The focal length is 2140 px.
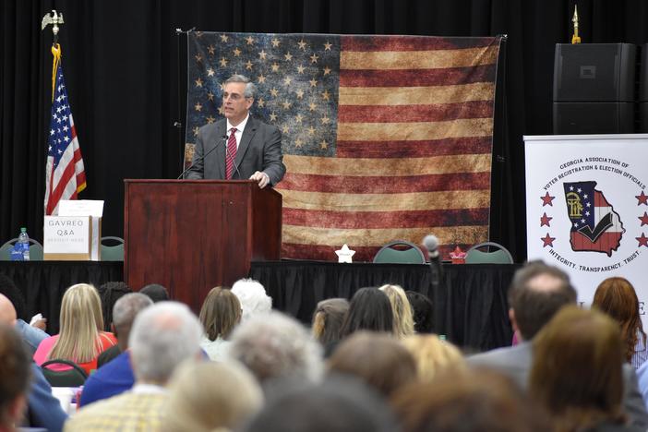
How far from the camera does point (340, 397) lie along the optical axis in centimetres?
234

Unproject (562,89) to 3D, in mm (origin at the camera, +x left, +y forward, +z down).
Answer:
(-1962, 17578, -1044)

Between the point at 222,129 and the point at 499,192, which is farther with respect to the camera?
the point at 499,192

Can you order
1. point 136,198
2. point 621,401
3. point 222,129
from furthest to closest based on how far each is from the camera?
point 222,129 > point 136,198 > point 621,401

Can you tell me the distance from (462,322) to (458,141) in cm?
572

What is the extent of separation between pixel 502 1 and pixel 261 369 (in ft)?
54.7

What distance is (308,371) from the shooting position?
398 centimetres

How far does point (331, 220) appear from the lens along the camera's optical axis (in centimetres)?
2002

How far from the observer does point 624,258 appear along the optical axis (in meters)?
16.0

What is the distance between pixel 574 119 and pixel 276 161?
360 centimetres

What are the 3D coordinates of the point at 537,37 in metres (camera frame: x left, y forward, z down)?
(-2.07, 20.75, -1.73)

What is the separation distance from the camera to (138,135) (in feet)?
68.3

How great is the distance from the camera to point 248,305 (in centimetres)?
1042

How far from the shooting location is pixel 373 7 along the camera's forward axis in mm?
20953

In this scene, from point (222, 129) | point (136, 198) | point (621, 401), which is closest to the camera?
point (621, 401)

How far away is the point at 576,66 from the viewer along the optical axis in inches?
690

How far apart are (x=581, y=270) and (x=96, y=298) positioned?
6824mm

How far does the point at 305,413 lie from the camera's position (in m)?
2.29

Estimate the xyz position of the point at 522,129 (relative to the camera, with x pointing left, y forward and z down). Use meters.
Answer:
(-1.90, 20.55, -0.83)

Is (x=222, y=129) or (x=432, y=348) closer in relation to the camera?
(x=432, y=348)

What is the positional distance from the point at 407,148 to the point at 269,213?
621 cm

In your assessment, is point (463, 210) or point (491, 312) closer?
point (491, 312)

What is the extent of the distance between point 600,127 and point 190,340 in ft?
42.6
